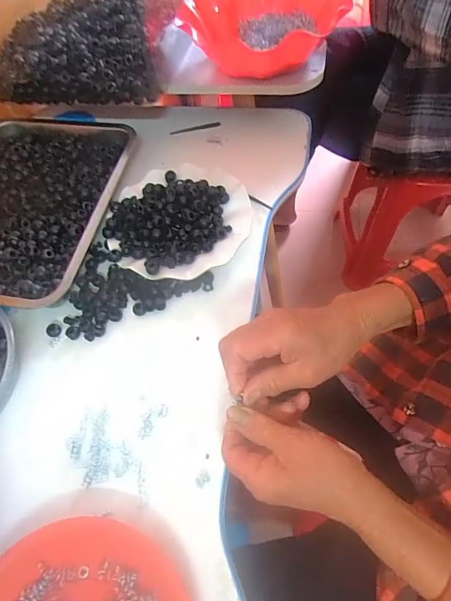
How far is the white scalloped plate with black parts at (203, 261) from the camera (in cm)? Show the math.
Edges: (118, 200), (250, 200)
True size: about 16.9 cm
Apparent size = 250 - 118 = 132 px
Focal length: about 370 px
Distance = focal length * true size / apparent size = 370 * 16.9 / 132 = 47.4 cm
